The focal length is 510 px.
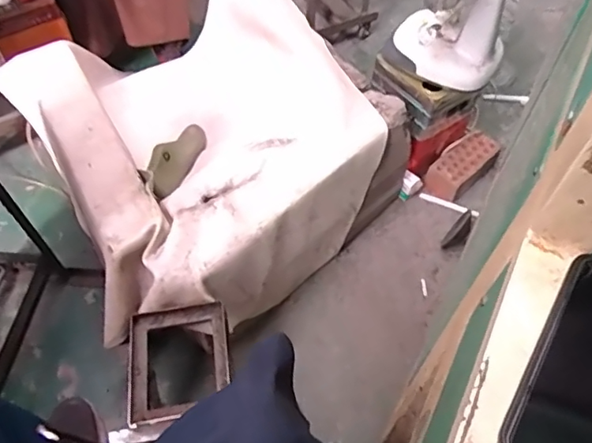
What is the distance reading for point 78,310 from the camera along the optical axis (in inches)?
52.75

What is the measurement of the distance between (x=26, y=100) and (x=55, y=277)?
20.20 inches

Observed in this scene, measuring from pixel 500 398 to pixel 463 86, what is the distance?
114.8cm

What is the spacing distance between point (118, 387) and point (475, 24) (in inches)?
50.38

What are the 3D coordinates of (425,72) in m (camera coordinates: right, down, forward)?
(0.342, -0.396, 1.351)

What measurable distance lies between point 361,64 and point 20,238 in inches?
50.49

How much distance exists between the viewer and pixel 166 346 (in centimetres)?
125.9

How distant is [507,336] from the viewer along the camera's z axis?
0.349 meters

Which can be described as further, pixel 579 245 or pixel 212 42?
pixel 212 42

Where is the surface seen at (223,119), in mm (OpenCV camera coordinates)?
(-191, -270, 1346)

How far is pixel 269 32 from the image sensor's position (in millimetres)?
1495

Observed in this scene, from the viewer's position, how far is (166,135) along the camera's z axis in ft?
4.715

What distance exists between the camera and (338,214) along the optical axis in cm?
129.0

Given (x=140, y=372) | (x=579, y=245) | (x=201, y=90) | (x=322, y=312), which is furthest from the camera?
(x=201, y=90)

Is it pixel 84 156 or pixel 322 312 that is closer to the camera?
pixel 84 156

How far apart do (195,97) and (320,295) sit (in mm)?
682

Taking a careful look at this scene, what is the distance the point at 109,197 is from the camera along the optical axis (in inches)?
44.47

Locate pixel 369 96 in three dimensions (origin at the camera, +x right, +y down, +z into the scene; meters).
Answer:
(0.191, -0.327, 1.332)

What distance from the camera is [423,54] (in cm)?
135.8

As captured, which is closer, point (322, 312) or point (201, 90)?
point (322, 312)

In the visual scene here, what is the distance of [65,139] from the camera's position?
1241 mm

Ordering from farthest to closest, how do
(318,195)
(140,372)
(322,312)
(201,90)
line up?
(201,90) → (322,312) → (318,195) → (140,372)

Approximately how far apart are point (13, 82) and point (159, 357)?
879 millimetres
